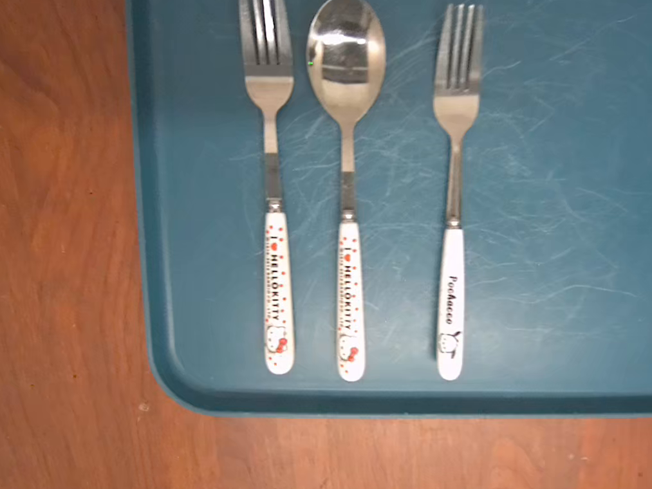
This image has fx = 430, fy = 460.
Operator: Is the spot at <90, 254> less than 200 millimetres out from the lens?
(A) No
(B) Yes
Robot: (A)
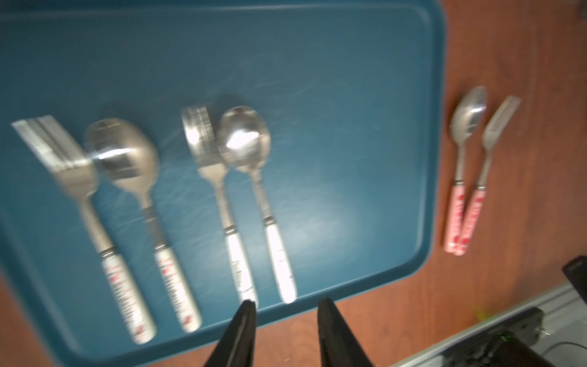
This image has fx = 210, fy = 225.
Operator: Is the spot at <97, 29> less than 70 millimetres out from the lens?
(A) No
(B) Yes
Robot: (A)
